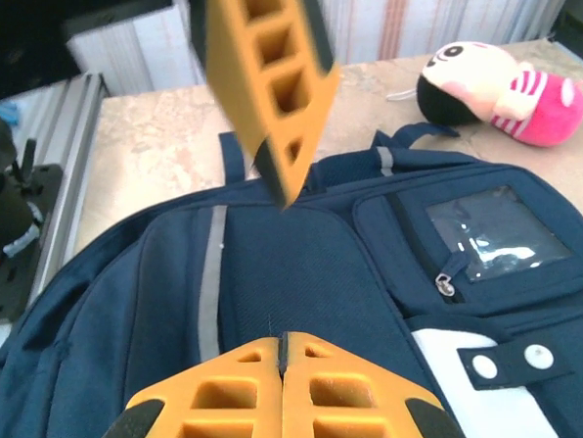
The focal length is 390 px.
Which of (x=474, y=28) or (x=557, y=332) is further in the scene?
(x=474, y=28)

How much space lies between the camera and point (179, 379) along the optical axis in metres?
0.070

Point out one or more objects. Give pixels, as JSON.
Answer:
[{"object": "clear window pocket", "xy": [490, 227]}]

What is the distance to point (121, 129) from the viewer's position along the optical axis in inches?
19.82

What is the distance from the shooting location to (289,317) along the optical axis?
25.9 cm

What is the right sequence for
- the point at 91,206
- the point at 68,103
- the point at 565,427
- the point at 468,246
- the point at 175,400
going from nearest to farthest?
the point at 175,400
the point at 565,427
the point at 468,246
the point at 91,206
the point at 68,103

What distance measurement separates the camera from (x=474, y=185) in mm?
355

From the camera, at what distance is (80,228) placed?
397 mm

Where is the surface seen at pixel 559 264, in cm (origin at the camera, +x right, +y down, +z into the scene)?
(20.7, 3.5, 30.1)

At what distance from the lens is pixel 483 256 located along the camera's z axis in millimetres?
304

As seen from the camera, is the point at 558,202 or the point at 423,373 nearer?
the point at 423,373

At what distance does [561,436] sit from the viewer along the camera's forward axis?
21.3 centimetres

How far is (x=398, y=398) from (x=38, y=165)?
1.715ft

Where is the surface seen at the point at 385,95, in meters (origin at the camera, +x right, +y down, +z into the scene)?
(0.132, -0.172, 0.537)

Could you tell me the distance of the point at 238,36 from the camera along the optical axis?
9.3 cm

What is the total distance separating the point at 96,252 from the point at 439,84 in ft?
1.280

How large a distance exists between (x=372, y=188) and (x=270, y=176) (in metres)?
0.244

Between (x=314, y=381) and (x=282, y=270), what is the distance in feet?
0.703
